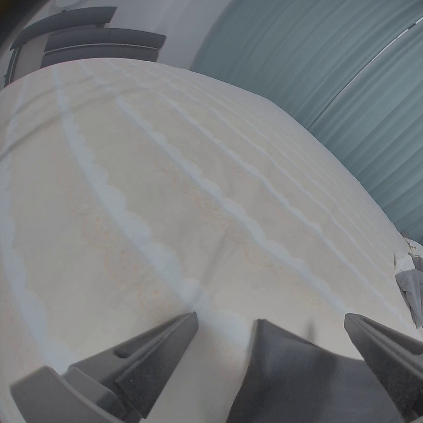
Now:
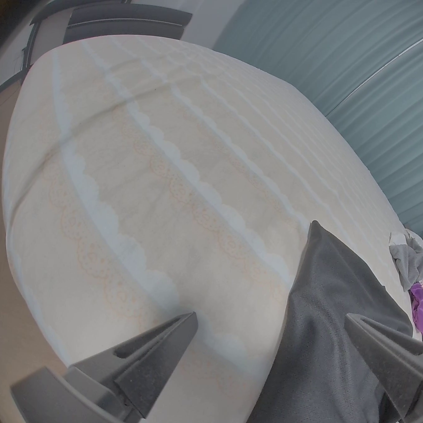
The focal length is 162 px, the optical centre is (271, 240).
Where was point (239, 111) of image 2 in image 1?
[155, 125]
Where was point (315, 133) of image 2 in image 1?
[291, 143]
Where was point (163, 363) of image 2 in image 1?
on the gripper
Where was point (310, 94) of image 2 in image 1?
[291, 105]
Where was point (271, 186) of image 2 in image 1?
[161, 262]
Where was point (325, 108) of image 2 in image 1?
[308, 119]
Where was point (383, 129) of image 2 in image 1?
[371, 134]
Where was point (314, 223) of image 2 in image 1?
[258, 327]
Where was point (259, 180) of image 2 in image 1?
[134, 256]
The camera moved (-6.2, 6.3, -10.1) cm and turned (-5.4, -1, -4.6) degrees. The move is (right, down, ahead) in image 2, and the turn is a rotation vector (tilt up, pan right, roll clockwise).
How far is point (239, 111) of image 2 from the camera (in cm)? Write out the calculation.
Same point in image 1: (155, 125)
Lens distortion: too large to triangulate
Depth ~ 22.3 cm
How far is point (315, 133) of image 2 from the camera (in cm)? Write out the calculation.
Same point in image 1: (291, 143)
Lens distortion: too large to triangulate
Depth ~ 45.5 cm
